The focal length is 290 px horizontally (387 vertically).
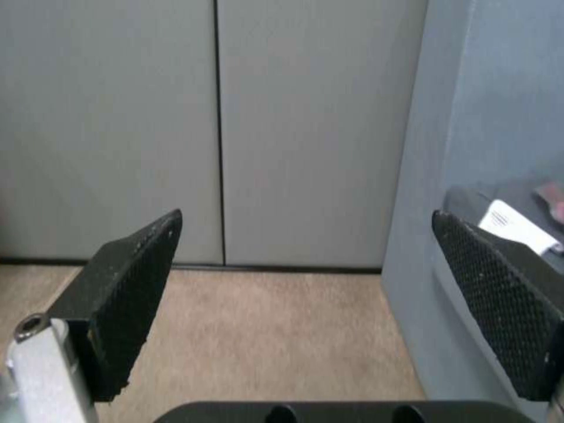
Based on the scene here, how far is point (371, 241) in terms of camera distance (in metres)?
0.75

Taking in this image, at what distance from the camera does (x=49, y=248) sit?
0.76 metres

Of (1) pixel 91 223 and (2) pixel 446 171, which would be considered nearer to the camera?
(2) pixel 446 171

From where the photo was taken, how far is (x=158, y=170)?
676mm

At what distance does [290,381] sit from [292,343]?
74 millimetres

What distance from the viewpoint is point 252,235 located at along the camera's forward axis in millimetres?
747

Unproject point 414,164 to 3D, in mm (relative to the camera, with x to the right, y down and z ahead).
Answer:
(269, -70, 580)

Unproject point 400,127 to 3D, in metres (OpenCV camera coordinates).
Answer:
(0.265, -0.139, 0.637)

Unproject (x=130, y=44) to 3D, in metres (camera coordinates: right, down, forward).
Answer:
(-0.305, -0.250, 0.570)

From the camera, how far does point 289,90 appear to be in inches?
23.89

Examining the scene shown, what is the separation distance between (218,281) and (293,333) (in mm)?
228

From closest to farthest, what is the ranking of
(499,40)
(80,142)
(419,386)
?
(499,40) → (419,386) → (80,142)

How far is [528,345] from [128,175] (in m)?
0.75

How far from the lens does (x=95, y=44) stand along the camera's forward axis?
1.869 ft

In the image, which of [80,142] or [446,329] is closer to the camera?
[446,329]

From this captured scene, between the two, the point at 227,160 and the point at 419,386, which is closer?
the point at 419,386

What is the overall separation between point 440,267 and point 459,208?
72 mm

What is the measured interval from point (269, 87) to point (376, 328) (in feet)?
1.53

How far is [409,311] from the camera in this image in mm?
568

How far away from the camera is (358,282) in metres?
0.77

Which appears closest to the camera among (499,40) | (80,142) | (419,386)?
(499,40)

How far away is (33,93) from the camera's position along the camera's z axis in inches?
23.82

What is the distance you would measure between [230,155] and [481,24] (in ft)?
1.61
